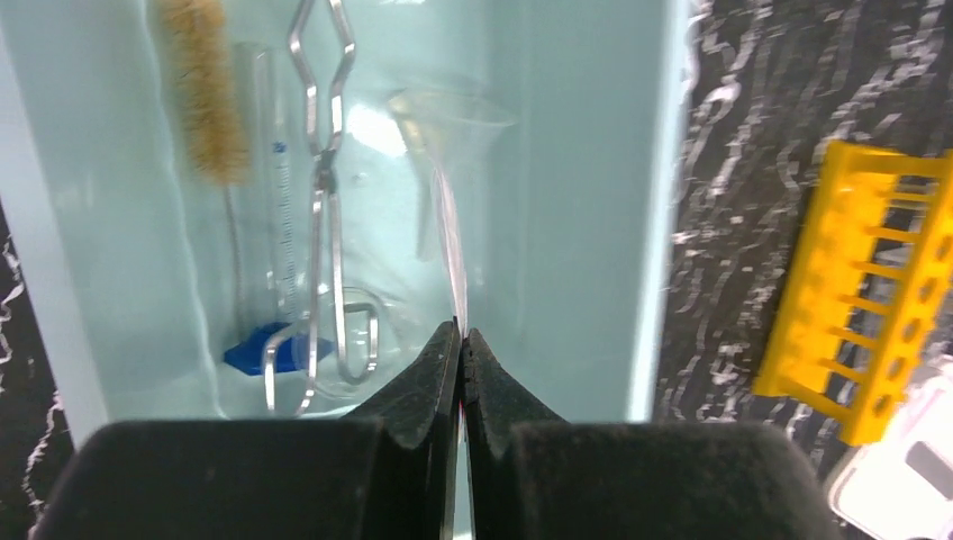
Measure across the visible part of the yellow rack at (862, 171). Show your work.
True span ≈ 21.4 cm
Edge pixels: (826, 414), (906, 156)
Span in the image = √((906 - 826)² + (414 - 156)²) = 270 px
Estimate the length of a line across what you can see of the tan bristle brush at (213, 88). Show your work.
True span ≈ 2.6 cm
Edge pixels: (180, 95), (234, 84)
Span in the image = √((234 - 180)² + (95 - 84)²) = 55 px
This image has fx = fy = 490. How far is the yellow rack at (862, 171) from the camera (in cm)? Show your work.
Distance = focal length × true span / span in the image = 490 × 21.4 / 270 = 38.8 cm
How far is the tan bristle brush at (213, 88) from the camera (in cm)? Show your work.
Distance = focal length × true span / span in the image = 490 × 2.6 / 55 = 23.2 cm
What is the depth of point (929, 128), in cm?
43.3
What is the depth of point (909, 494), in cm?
58.2
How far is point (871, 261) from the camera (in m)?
0.456
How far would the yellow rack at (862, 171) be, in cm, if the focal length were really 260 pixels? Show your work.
Distance = focal length × true span / span in the image = 260 × 21.4 / 270 = 20.6 cm
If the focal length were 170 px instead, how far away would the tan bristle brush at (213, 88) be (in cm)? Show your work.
Distance = focal length × true span / span in the image = 170 × 2.6 / 55 = 8.0 cm
